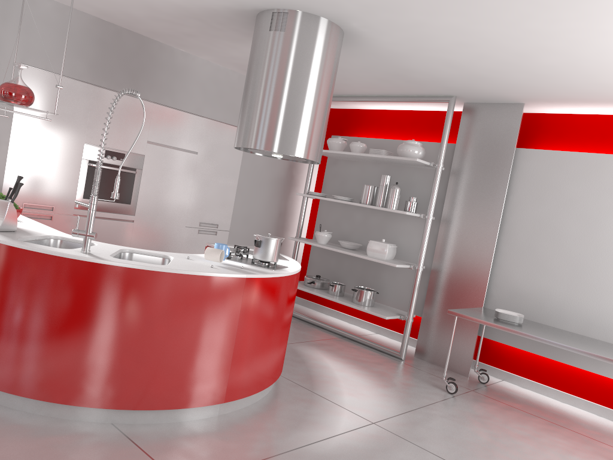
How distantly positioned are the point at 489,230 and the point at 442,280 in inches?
26.8

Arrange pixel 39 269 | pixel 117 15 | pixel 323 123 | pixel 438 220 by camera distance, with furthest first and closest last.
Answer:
pixel 438 220 > pixel 117 15 > pixel 323 123 > pixel 39 269

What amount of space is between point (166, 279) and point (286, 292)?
0.94 metres

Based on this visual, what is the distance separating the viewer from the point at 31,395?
277cm

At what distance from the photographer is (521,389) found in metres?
4.96

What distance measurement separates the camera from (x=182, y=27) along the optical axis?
444cm

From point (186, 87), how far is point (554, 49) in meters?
3.42

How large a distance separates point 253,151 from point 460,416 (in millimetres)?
2499

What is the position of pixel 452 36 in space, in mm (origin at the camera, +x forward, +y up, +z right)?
(3495, 1271, 964)

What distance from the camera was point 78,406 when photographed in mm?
2823

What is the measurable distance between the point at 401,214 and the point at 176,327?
3385 millimetres

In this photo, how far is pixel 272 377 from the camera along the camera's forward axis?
3.60 m

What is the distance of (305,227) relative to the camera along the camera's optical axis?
7.00 metres

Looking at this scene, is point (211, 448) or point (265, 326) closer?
point (211, 448)

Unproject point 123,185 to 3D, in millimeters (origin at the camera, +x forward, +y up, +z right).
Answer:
(5035, 417, -1740)

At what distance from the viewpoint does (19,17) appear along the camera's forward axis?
4.17 metres

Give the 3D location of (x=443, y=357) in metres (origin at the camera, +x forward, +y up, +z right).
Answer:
(5.19, -1.25, 1.34)

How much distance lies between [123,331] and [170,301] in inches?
11.2

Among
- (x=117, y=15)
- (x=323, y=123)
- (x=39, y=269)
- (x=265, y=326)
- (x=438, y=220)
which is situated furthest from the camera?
(x=438, y=220)

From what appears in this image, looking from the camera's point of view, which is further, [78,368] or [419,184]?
[419,184]

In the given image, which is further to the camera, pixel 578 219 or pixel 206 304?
pixel 578 219

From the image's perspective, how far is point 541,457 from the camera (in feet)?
11.3

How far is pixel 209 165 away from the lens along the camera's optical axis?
5.72 meters
